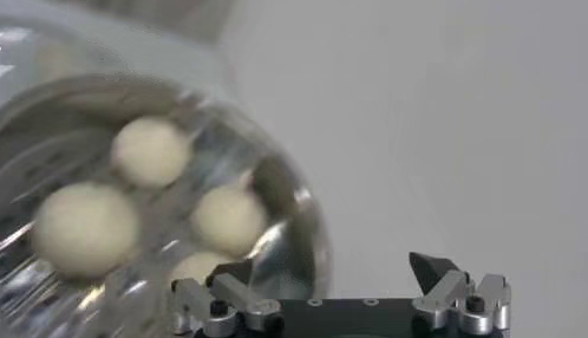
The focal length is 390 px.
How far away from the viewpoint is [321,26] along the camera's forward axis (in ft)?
2.244

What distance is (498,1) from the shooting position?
45.9 centimetres

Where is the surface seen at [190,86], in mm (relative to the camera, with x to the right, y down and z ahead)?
(-205, -164, 793)

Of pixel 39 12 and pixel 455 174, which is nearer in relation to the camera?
pixel 455 174

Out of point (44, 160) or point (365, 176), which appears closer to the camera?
point (44, 160)

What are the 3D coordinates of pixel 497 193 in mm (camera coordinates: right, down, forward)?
(240, 28, 443)

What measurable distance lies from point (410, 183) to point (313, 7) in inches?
14.84

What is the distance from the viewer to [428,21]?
529mm

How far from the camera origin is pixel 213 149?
449 mm

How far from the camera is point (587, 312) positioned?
36.8 cm

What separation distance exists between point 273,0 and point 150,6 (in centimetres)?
62.3

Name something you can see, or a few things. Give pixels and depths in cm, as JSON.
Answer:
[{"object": "shiny pot", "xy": [56, 330], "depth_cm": 29.2}]

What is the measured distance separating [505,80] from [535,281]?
231 mm

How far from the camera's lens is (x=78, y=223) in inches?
12.08

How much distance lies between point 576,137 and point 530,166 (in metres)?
0.053

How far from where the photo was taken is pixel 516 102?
1.427 feet

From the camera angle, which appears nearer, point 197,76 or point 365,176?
point 365,176

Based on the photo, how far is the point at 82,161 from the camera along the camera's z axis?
388mm
